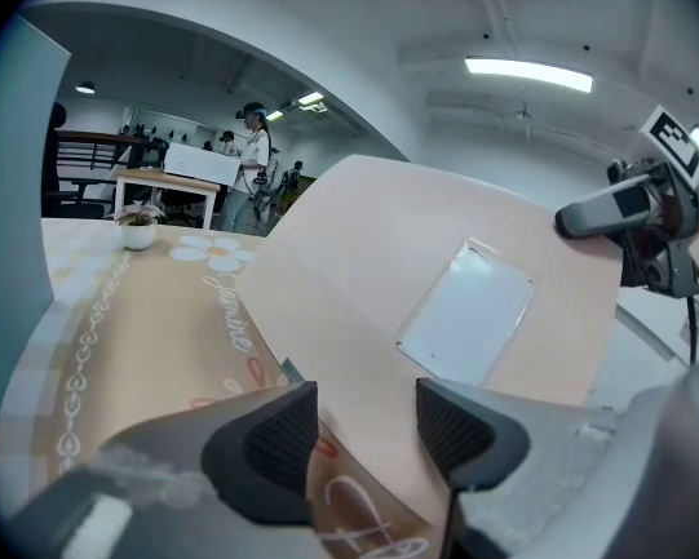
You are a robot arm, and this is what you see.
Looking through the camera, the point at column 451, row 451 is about 6 centimetres away.
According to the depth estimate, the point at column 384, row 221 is 18 centimetres from the camera.
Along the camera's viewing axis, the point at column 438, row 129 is 270 centimetres out.
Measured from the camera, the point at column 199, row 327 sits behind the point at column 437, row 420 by 11 centimetres.
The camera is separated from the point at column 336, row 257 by 18 centimetres.
